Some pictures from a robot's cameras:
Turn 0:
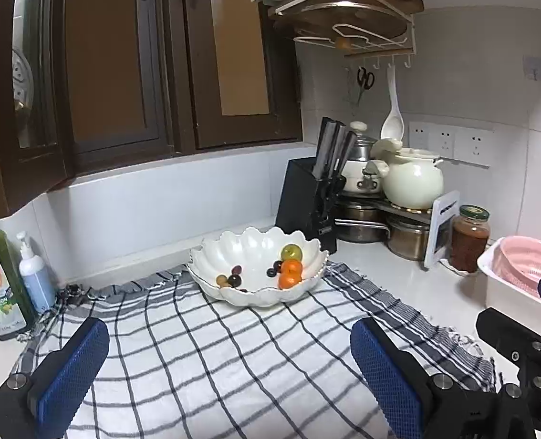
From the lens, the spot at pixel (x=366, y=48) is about 26 inches away.
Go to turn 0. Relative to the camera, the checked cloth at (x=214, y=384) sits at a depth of 14 inches.
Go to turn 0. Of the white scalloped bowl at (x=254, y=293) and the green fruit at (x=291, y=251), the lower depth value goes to the white scalloped bowl.
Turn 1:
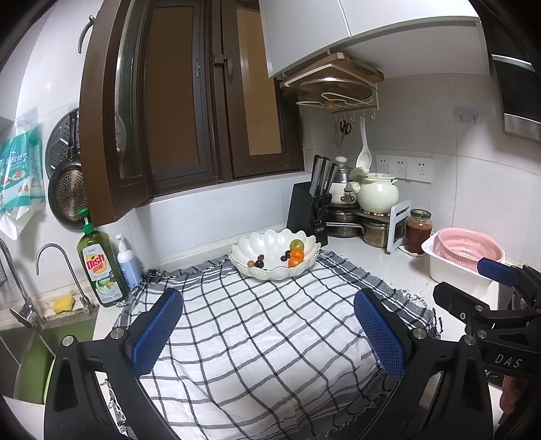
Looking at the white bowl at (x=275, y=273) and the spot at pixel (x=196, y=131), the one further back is the spot at pixel (x=196, y=131).
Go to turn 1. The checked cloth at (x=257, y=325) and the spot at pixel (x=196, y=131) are 29 inches apart.
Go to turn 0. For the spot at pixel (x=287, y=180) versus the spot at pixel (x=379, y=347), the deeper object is the spot at pixel (x=287, y=180).
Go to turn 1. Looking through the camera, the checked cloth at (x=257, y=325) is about 16 inches away.
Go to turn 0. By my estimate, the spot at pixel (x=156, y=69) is 26 inches from the camera.
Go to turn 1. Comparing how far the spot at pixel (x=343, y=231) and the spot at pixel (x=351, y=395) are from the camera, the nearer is the spot at pixel (x=351, y=395).
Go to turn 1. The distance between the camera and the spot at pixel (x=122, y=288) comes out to 20 inches.
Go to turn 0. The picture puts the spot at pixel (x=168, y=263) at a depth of 26 inches.
